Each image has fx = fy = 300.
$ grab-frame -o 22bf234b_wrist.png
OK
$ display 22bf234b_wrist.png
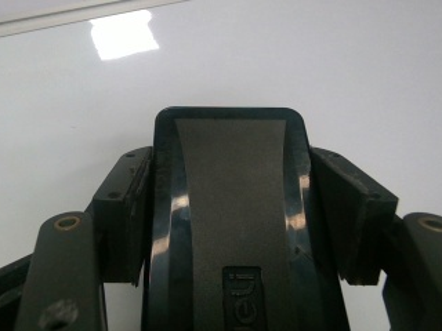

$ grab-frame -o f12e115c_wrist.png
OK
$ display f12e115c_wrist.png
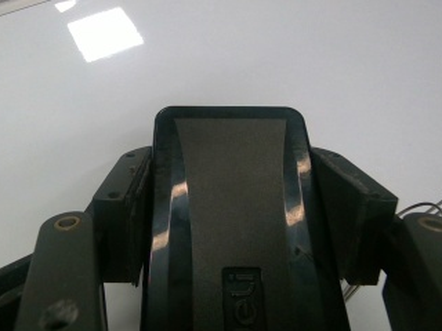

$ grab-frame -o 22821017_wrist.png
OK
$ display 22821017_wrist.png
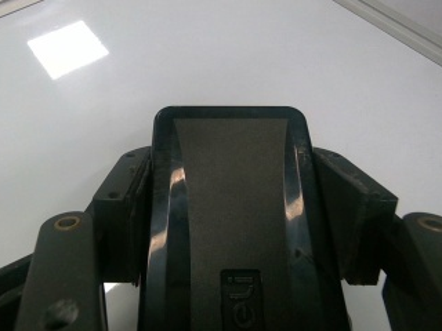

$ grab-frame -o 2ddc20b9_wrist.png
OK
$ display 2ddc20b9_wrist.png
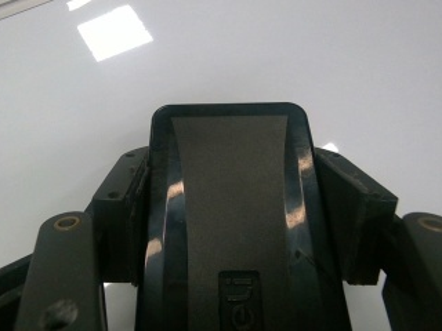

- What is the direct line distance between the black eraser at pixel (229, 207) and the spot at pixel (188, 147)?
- 23 millimetres
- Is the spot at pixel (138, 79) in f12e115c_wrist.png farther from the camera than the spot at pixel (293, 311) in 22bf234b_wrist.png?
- yes
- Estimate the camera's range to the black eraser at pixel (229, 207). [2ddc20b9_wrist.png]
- 84 millimetres
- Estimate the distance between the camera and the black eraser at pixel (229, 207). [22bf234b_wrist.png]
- 83 millimetres
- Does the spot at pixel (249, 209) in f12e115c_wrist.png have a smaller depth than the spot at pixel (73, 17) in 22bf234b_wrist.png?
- yes
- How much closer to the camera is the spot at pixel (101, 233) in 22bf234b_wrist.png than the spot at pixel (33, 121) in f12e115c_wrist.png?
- 61 millimetres
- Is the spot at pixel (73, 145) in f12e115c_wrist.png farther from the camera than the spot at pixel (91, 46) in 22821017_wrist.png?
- no
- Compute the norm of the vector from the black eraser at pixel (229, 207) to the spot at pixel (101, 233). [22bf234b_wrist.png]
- 34 millimetres
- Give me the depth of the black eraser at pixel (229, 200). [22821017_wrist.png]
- 84 millimetres
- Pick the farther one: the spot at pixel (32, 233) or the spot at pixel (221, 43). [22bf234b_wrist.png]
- the spot at pixel (221, 43)
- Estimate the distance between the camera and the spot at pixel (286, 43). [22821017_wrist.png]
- 175 millimetres
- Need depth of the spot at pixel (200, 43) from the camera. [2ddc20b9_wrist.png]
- 160 millimetres
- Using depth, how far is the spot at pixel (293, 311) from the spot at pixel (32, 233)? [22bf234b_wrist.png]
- 105 millimetres
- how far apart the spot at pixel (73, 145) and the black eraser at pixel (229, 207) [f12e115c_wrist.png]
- 83 millimetres
